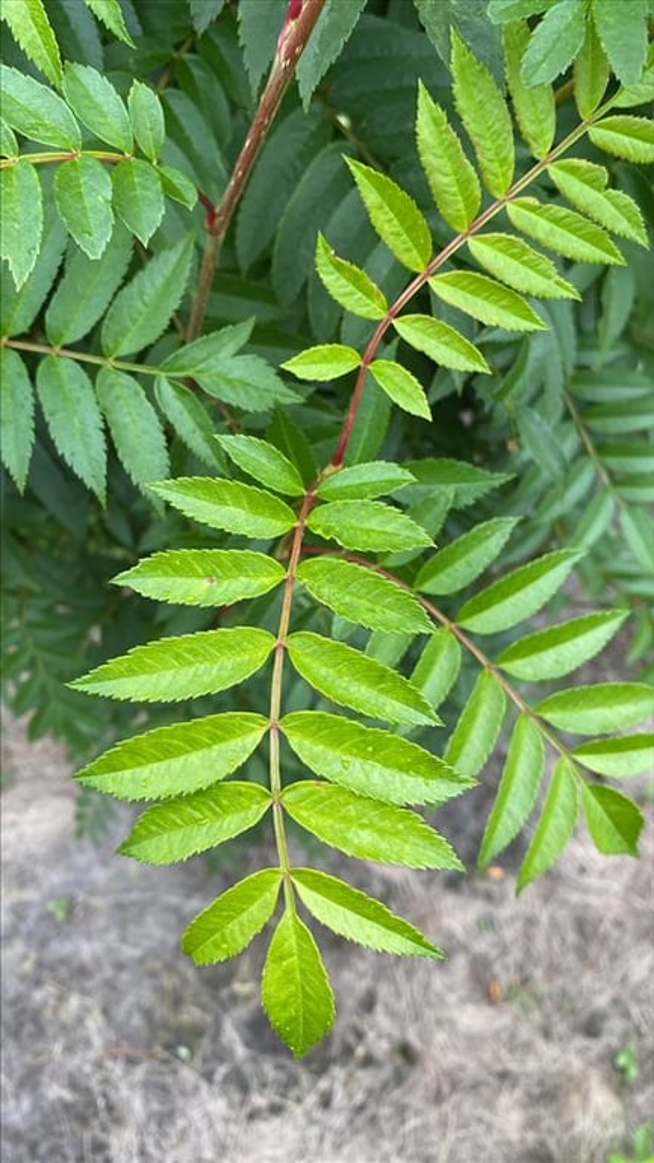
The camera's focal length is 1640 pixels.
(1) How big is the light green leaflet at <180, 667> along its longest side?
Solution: 53 mm
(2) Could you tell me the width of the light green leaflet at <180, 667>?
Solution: 16 mm
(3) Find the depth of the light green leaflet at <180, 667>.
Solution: 428 mm
